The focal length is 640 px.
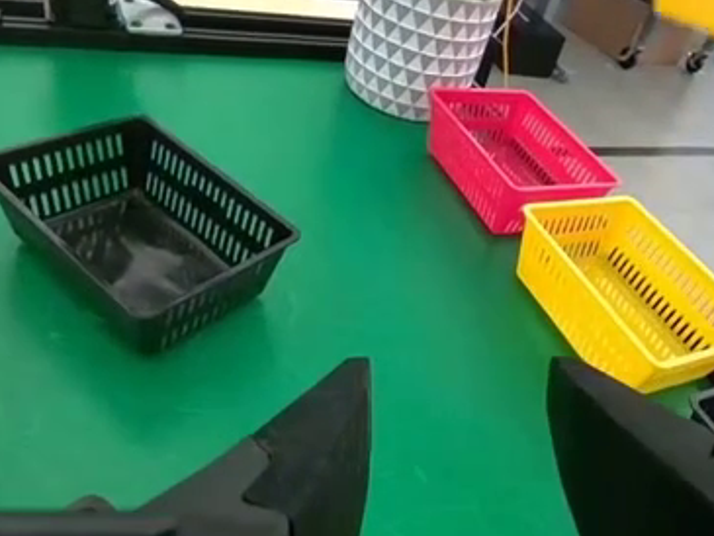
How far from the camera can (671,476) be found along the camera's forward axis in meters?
0.065

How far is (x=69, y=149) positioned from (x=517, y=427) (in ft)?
1.028

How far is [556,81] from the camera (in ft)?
9.204

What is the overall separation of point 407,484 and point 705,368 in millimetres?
213

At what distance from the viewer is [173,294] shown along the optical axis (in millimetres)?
381

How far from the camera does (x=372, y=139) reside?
56.5 centimetres

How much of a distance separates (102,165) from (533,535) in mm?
335

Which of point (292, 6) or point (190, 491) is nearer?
point (190, 491)

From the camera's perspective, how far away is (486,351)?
1.321 feet

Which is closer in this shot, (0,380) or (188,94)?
(0,380)

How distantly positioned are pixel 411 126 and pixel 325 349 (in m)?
0.297

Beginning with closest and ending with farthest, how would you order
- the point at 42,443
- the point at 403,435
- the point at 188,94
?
the point at 42,443 → the point at 403,435 → the point at 188,94

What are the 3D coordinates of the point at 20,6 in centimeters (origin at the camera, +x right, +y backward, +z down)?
(-29.1, -56.9, -22.7)

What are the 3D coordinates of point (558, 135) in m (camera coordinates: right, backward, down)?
(0.177, -0.545, -0.115)

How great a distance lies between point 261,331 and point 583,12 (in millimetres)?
3404

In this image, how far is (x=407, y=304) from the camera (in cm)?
41.8

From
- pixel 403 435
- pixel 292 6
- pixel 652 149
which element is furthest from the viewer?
pixel 652 149

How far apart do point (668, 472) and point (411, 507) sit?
0.264 meters

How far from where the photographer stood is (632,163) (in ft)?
7.962

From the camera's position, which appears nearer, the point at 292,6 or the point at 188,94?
the point at 188,94

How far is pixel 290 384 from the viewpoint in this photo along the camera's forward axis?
13.86 inches

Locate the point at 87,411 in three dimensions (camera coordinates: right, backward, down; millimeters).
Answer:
(-130, -314, 70)

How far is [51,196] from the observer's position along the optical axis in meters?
0.395
